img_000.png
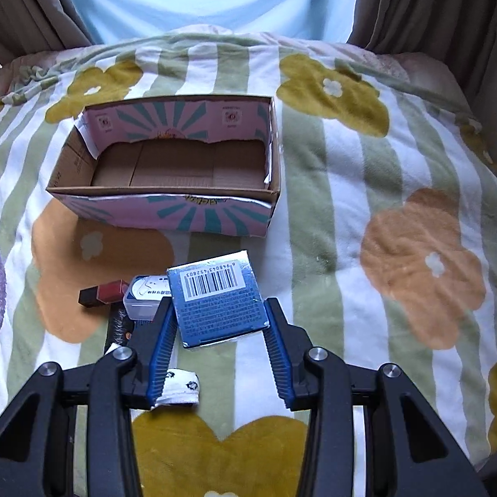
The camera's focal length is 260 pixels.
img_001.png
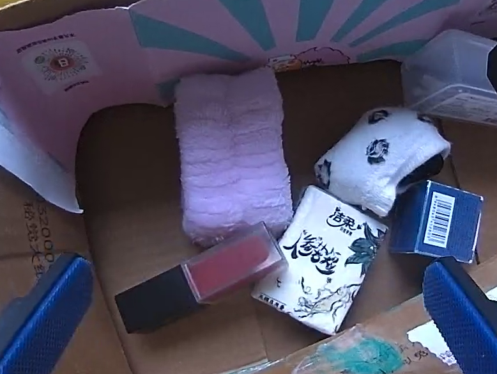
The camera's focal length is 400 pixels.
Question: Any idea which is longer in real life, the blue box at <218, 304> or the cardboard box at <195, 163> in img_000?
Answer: The cardboard box.

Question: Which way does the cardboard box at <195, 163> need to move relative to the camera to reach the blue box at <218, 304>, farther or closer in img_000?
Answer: Closer.

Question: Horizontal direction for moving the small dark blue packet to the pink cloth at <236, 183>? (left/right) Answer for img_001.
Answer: Left.

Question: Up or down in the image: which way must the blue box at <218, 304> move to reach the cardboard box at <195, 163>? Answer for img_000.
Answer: Up.

